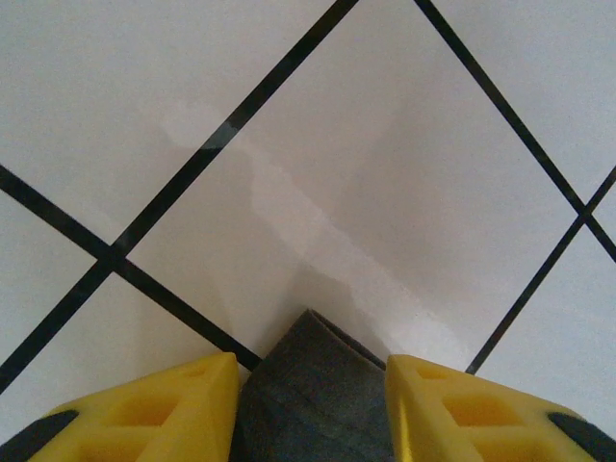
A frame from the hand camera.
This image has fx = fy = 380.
Operator: Hey, is the dark fabric located at x=313, y=423 within 0.03 m of your fingertips right now? (yes/no)
Robot: Yes
